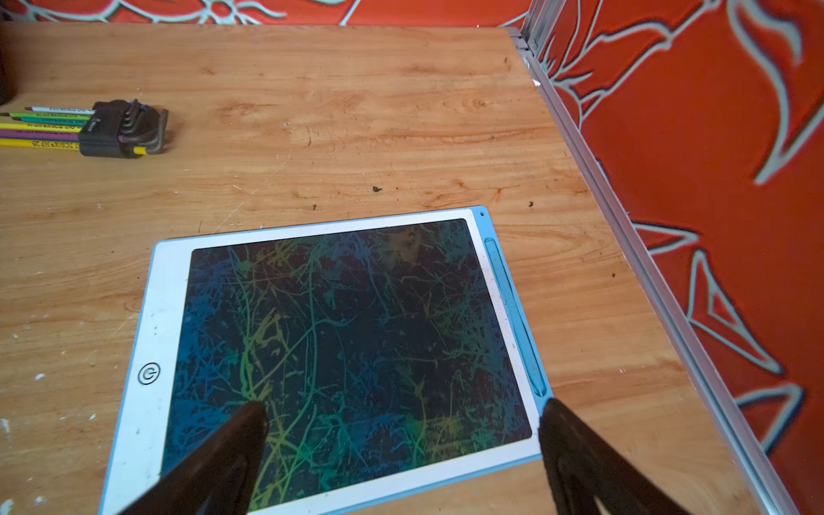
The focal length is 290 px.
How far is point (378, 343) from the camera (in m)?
0.213
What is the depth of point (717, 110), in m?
0.256
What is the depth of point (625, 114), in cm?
34.0
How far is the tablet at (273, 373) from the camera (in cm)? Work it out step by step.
Actual size ~ 28.3 cm
Edge pixels: (125, 389), (534, 346)
Size in the image = sqrt((534 - 125)**2 + (389 - 346)**2) = 411 px
Distance from the camera = focal length * actual size / size in the image = 290 * 28.3 / 411 = 20.0 cm
